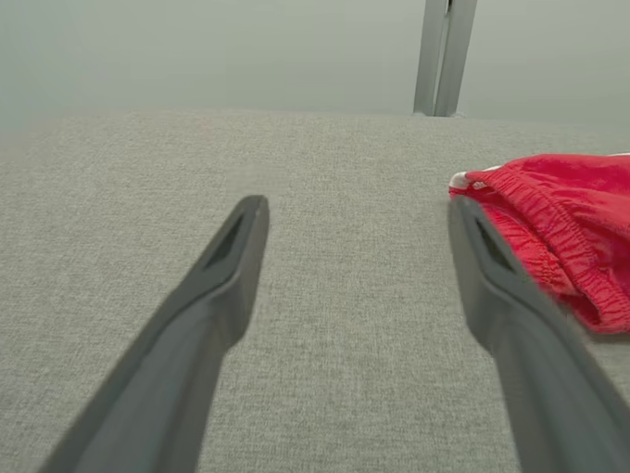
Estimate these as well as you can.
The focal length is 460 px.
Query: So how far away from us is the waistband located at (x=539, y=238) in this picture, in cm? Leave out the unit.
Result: 23.6
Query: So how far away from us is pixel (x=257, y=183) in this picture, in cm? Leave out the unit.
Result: 34.3
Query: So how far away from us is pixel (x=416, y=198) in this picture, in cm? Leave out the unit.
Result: 32.3
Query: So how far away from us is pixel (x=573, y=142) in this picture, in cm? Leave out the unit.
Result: 40.2
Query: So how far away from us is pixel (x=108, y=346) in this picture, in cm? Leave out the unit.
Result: 23.9
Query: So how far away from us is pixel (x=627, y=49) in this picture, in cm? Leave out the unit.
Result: 66.4
